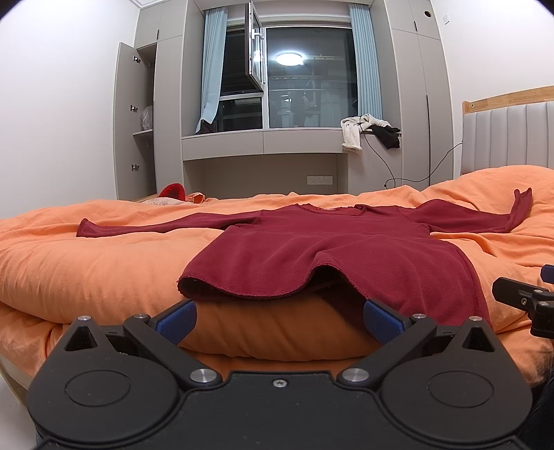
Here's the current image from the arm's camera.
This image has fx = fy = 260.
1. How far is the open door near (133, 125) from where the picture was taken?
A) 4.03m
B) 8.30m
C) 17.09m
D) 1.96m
D
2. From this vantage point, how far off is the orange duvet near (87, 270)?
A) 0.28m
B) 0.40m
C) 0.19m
A
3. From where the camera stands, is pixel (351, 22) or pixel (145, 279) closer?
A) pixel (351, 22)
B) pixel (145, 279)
B
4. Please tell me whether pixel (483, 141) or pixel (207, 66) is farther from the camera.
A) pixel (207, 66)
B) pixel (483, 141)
A
